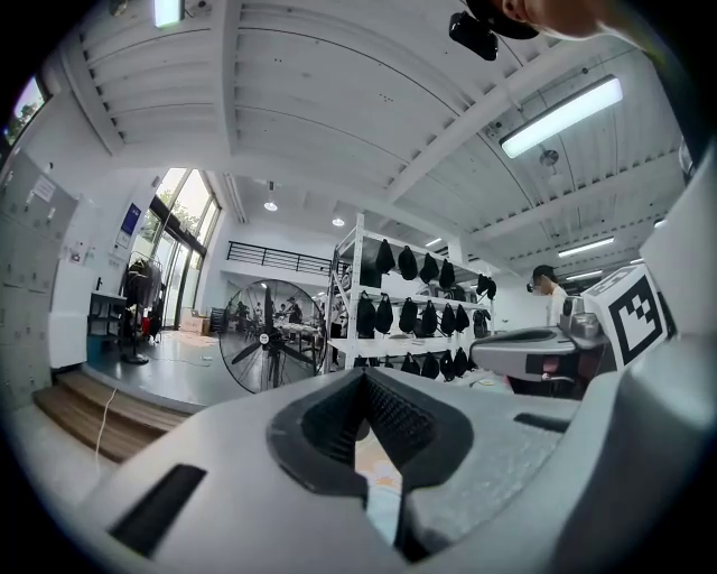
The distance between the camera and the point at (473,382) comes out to one hundred thirty-eight centimetres.
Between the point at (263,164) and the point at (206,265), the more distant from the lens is the point at (206,265).
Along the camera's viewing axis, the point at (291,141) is one hundred forty centimetres out.
